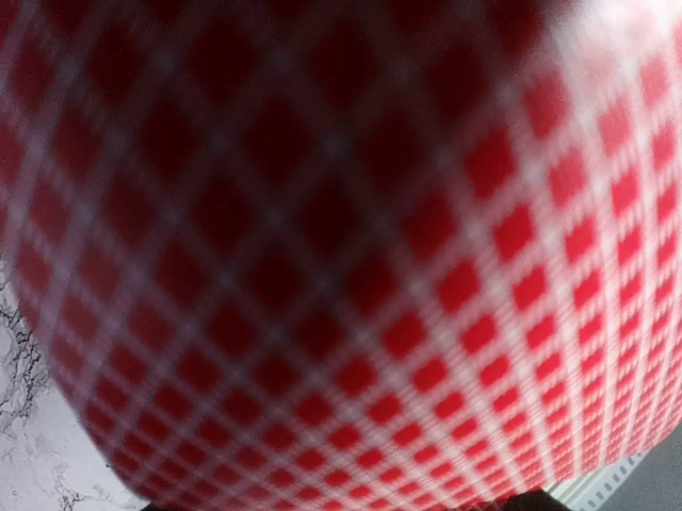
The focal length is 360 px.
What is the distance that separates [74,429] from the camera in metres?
0.20

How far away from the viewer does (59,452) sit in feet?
0.65

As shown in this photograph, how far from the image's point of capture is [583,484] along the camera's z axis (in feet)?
0.73
